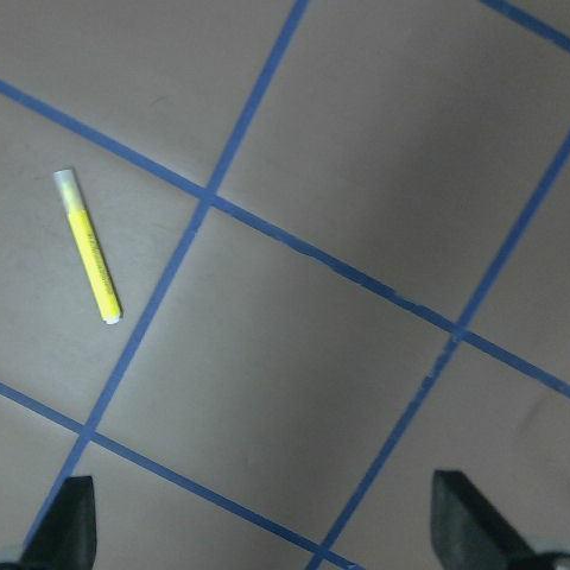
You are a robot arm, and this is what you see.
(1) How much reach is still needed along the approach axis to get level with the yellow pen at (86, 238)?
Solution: About 30.9 cm along the axis.
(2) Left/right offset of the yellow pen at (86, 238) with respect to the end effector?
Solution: Probably 12.4 cm to the left.
